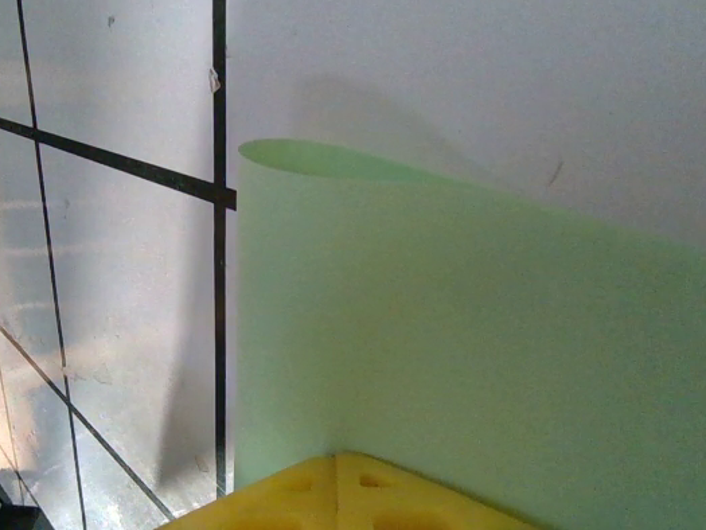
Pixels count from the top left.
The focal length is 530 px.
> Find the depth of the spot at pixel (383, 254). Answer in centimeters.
7.2 centimeters
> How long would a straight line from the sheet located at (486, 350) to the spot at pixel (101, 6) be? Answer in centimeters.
11.4 centimeters
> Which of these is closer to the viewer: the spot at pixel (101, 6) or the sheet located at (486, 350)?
the sheet located at (486, 350)
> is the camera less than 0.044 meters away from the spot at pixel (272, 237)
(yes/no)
no
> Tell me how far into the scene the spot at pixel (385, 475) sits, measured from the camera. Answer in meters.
0.080 meters
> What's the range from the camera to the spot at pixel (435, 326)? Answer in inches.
2.8 inches
